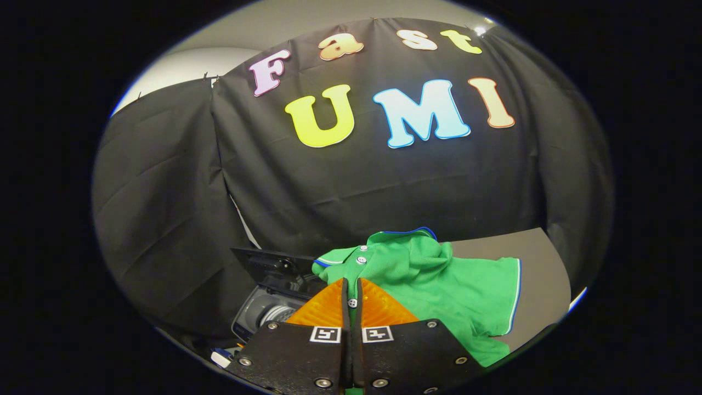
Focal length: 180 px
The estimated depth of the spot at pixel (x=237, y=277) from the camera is 77.5 cm.
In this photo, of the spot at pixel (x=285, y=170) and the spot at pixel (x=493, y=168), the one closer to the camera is the spot at pixel (x=493, y=168).
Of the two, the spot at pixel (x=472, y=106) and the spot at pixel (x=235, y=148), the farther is the spot at pixel (x=235, y=148).
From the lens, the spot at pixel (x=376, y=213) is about 83.8 cm away.
